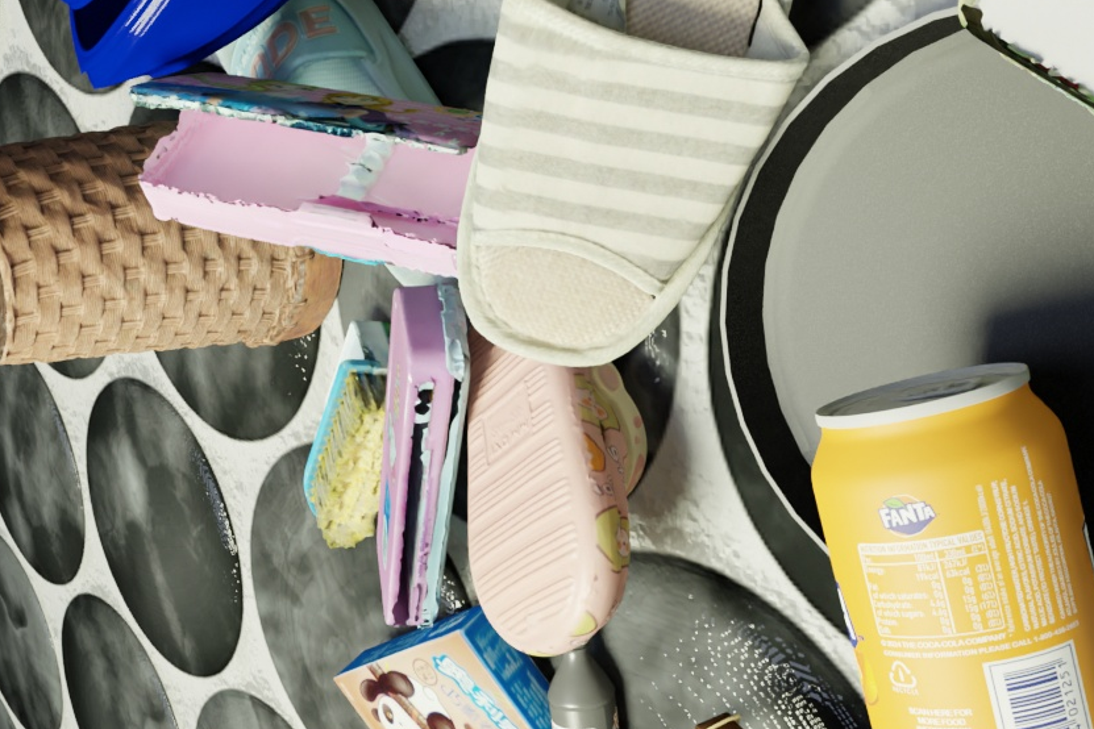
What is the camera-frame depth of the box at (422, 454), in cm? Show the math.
Edges: (433, 284), (411, 626)
Real size across the view: about 18.7 cm
Size in the image = sqrt((433 - 411)^2 + (626 - 284)^2) = 343 px
Focal length: about 1210 px
Depth = focal length * real size / size in the image = 1210 * 18.7 / 343 = 66.0 cm
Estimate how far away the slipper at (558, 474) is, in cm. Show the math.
Edges: (547, 363), (547, 657)
Real size across the view: about 14.3 cm
Size in the image = 657 - 363 = 294 px
Depth = focal length * real size / size in the image = 1210 * 14.3 / 294 = 58.9 cm
